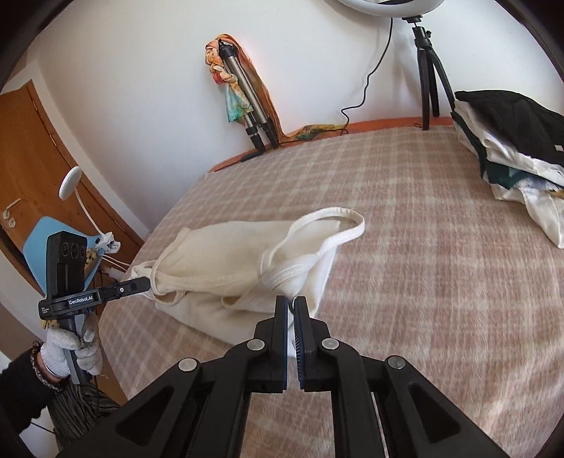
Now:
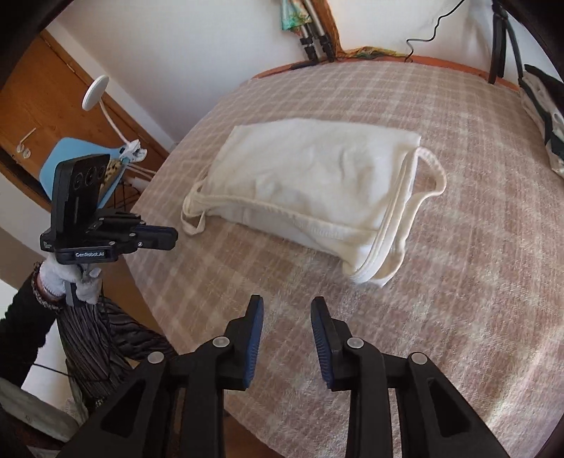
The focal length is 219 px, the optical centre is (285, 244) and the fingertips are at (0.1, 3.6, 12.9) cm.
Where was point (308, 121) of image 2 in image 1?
[246, 223]
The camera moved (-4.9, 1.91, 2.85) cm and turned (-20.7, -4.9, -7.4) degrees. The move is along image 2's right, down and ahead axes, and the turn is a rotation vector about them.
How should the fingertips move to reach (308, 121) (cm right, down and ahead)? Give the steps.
Match in image 1: (246, 223)
Lens distortion: too large to triangulate
Depth ≈ 21.6 cm
Right of the camera ≈ 2.6 cm
Down from the camera ≈ -13.8 cm
From the fingertips = (right, down, depth) − fingertips = (2.6, -13.8, 21.6) − (0.1, 3.6, 12.9) = (2.5, -17.4, 8.7) cm
Would closing now pinch that exact spot? no
